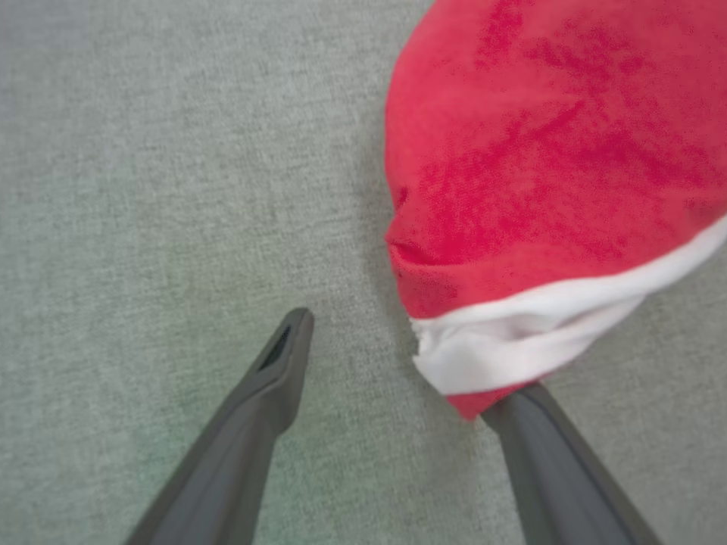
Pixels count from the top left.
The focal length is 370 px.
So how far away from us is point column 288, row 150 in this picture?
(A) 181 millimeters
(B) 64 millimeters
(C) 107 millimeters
C
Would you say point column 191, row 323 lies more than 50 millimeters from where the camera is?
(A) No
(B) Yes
B
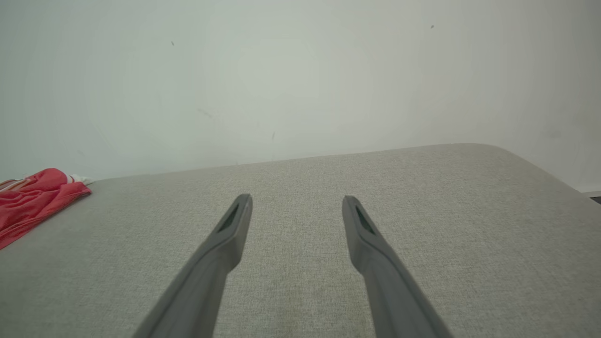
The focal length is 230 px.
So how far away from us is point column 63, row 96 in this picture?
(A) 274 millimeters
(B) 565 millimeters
B
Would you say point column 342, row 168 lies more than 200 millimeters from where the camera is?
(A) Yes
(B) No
A
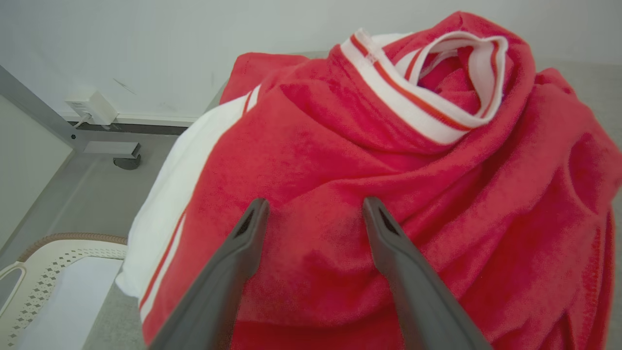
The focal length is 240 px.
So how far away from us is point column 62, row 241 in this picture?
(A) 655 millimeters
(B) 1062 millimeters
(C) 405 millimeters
C
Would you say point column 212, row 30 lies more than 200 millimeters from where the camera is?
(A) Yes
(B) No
A
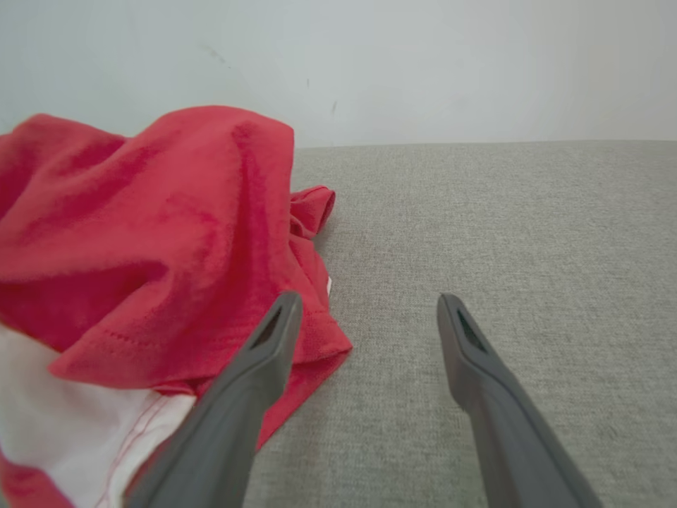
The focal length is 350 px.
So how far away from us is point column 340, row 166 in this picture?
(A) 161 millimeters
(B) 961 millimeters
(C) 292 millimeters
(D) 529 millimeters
C
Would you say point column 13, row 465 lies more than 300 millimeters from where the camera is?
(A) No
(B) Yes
A
